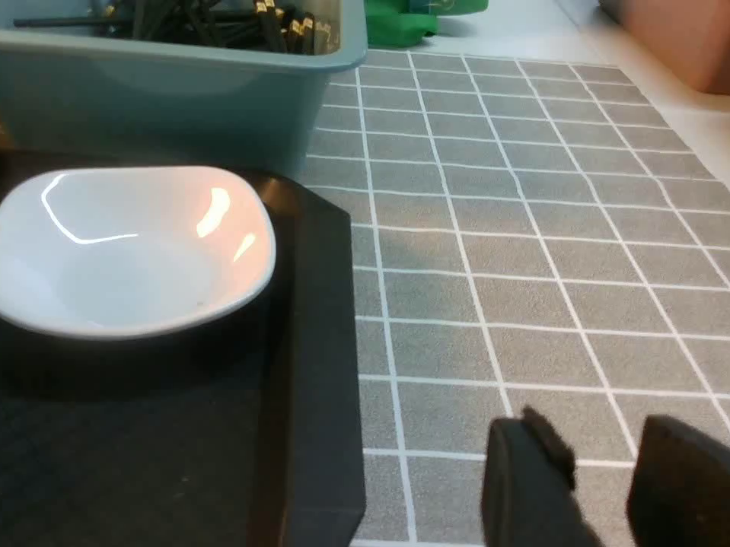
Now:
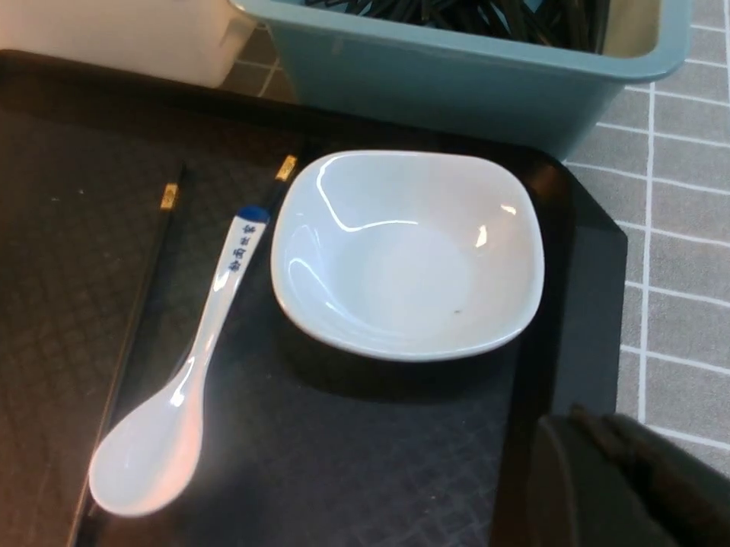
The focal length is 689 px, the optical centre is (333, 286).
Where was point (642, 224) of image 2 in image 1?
[369, 223]
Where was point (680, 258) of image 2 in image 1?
[406, 244]
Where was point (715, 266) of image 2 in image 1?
[437, 247]
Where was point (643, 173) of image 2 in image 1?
[364, 188]
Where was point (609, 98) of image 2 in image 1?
[313, 101]
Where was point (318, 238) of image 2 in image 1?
[37, 252]
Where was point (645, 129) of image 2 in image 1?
[361, 157]
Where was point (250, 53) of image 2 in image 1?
out of view
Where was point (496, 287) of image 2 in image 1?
[235, 273]
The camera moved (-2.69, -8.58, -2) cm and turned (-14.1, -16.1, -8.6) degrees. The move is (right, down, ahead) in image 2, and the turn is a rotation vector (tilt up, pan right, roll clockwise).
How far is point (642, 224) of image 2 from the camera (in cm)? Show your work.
In image 1: (369, 223)
Lens distortion: small
Without the rotation = (369, 223) rotated by (14.1, 16.1, 8.6) degrees = (604, 57)
Disparity in y = 57 - 224 = -167 px
Pixels from centre = 57 - 286 = -229 px
Depth = (focal length × move down - pixels from centre × move ahead) / disparity = (689 × (-8.58) - (-229) × (-2)) / (-167) = (-5911.62 - 458) / (-167) = -6369.62 / (-167) = 38.1 cm
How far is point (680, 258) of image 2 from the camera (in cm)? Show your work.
In image 1: (406, 244)
Lens distortion: small
Without the rotation = (406, 244) rotated by (14.1, 16.1, 8.6) degrees = (643, 86)
Disparity in y = 86 - 258 = -172 px
Pixels from centre = 86 - 286 = -200 px
Depth = (focal length × move down - pixels from centre × move ahead) / disparity = (689 × (-8.58) - (-200) × (-2)) / (-172) = (-5911.62 - 400) / (-172) = -6311.62 / (-172) = 36.7 cm
